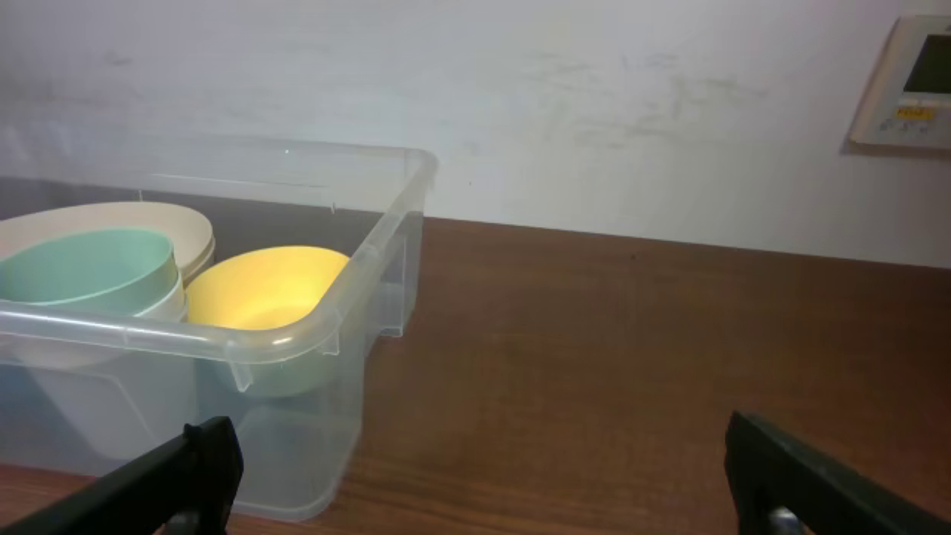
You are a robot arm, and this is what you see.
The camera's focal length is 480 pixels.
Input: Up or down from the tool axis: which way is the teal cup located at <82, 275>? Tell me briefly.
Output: The gripper should go down.
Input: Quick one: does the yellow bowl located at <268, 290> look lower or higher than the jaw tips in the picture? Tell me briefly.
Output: The yellow bowl located at <268, 290> is higher in the picture.
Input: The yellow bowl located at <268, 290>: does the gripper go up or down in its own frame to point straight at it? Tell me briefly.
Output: It's down.
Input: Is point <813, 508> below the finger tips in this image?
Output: Yes.
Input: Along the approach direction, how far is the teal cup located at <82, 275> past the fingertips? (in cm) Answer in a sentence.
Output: Depth-wise, along the approach, the teal cup located at <82, 275> lies in front of the fingers by 16.3 centimeters.
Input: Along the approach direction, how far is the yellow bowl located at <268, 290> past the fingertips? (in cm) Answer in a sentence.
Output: Depth-wise, along the approach, the yellow bowl located at <268, 290> lies in front of the fingers by 26.6 centimeters.
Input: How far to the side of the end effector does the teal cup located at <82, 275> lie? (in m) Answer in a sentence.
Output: The lateral shift required before the jaws line up with the teal cup located at <82, 275> is 0.215 meters to the left.
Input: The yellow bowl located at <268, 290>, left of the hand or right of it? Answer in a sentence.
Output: For alignment with the yellow bowl located at <268, 290>, the direction of travel is left.
